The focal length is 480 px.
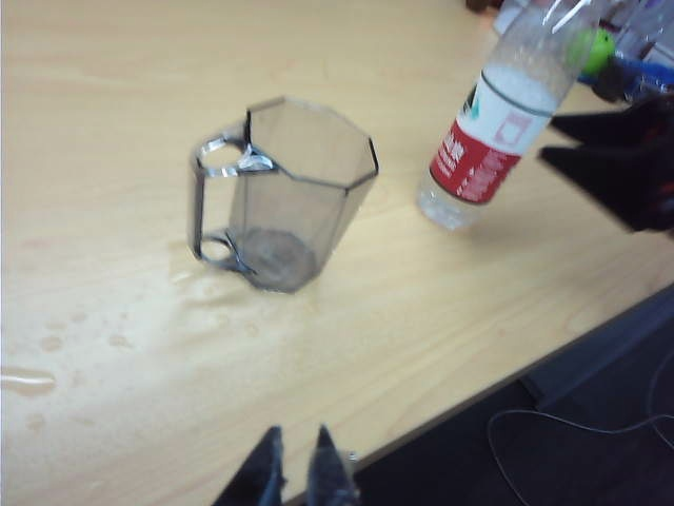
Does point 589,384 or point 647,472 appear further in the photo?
point 589,384

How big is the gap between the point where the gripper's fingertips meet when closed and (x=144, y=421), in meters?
0.178

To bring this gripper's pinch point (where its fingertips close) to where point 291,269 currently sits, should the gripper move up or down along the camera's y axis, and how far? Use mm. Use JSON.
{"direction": "up", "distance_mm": 28}

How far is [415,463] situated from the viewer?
45.80 inches

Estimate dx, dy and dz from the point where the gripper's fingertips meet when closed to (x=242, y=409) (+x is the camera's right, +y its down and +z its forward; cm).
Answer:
(-4.7, 4.7, 16.6)

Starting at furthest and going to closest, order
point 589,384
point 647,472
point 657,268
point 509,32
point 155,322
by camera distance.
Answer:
point 589,384 → point 647,472 → point 657,268 → point 509,32 → point 155,322

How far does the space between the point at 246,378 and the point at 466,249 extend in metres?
0.239

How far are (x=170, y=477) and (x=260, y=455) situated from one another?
0.171 metres

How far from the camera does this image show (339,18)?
706 mm

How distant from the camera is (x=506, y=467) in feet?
4.050

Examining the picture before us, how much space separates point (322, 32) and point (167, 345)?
52.3 centimetres

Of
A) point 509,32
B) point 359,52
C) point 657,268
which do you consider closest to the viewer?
point 509,32

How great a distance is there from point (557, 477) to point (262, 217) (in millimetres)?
1310

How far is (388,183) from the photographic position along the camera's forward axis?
458 mm

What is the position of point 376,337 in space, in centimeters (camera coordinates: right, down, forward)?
(2.1, 5.7, 32.5)

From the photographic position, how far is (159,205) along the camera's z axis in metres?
0.340

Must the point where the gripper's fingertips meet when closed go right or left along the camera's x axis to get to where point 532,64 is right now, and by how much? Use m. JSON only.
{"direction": "right", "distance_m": 0.130}

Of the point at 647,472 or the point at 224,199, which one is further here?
the point at 647,472

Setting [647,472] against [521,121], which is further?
[647,472]

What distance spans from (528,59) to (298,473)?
28.5 cm

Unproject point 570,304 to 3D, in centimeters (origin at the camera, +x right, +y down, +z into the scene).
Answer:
(19.9, 4.4, 42.5)

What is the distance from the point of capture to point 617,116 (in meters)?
0.374

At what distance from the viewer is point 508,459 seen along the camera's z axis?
49.39 inches

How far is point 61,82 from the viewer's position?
1.294ft

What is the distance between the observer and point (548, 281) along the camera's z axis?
43.7cm

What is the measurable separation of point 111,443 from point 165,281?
0.332 feet

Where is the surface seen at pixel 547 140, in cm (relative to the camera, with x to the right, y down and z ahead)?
(27.5, -15.5, 65.7)
